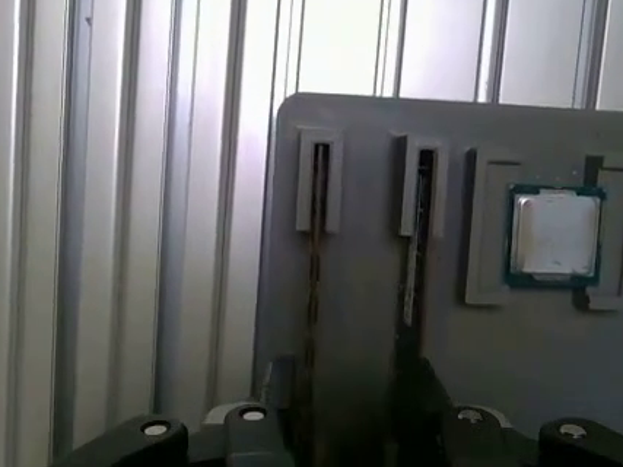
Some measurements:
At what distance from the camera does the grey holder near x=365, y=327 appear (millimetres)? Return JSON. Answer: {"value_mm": 221}
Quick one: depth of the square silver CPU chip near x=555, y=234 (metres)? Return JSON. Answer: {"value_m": 0.209}
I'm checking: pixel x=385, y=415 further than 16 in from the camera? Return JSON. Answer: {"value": false}
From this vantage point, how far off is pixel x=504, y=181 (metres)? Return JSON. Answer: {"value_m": 0.210}
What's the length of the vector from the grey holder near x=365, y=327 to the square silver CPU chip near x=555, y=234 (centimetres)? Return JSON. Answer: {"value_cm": 7.8}
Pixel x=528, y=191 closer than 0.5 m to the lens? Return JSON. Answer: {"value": true}
